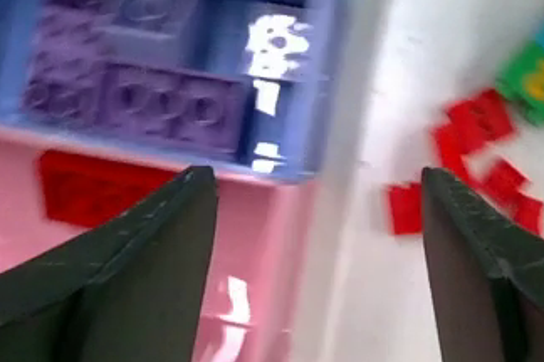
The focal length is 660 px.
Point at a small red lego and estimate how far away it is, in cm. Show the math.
Location: (403, 196)
Endpoints: (403, 185), (405, 235)
Apparent span = √((405 - 403)² + (235 - 185)²) = 50 px
Real span ≈ 2.1 cm
Distance = focal length × real span / apparent span = 660 × 2.1 / 50 = 27.7 cm
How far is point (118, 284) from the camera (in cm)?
8.8
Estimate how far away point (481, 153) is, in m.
0.284
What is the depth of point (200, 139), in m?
0.273
